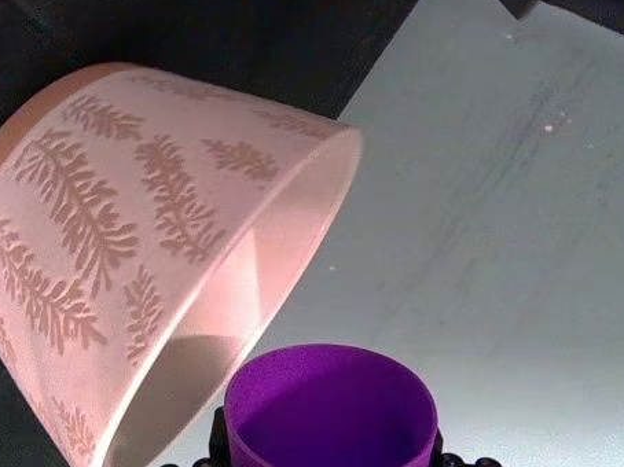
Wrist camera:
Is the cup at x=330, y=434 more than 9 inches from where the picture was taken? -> no
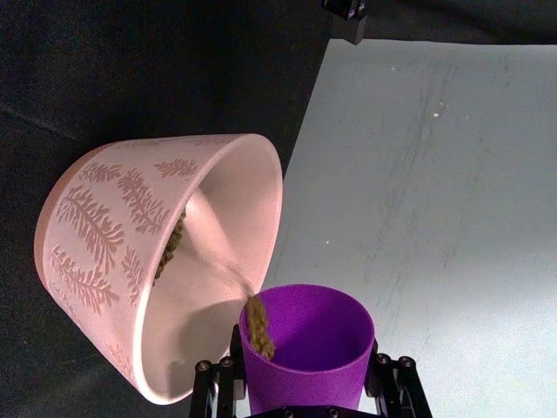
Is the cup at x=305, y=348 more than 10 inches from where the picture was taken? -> no
